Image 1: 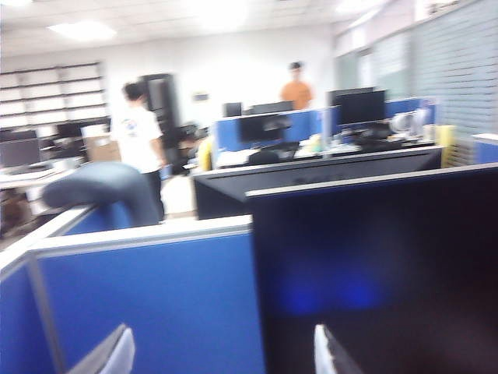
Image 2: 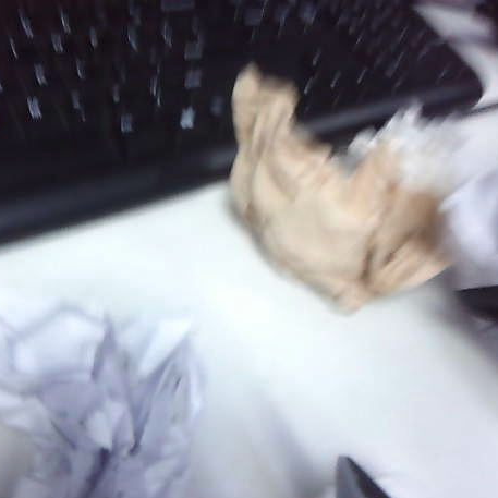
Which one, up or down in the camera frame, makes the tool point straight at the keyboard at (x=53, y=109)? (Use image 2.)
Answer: up
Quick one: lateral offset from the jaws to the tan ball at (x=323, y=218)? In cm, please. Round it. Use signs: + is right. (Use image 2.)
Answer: +6
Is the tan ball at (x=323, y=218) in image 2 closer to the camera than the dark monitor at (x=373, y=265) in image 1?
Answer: yes
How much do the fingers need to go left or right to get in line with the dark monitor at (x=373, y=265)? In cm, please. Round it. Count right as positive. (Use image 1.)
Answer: +17
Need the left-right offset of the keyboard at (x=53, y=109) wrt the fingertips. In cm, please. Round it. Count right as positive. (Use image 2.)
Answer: -5
